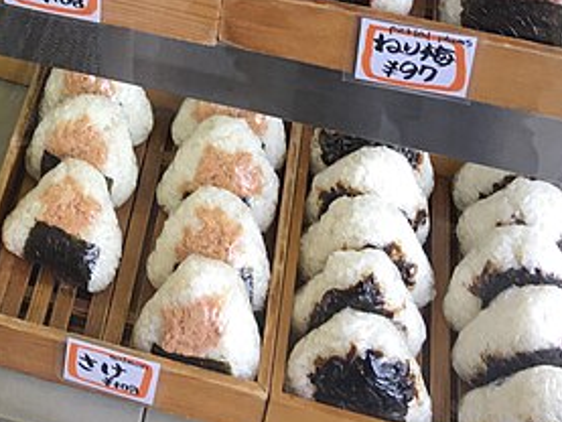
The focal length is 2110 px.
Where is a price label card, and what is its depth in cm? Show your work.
Location: (414, 57)
Opposite edges: (356, 47), (473, 69)
Apparent span = sqrt((473 - 356)**2 + (69 - 47)**2) = 119 px
True span ~ 6.4 cm
Depth = focal length * true span / apparent span = 2110 * 6.4 / 119 = 113.5 cm
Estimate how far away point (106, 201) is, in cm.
140.6
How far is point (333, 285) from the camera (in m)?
1.34
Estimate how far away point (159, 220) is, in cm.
143.9
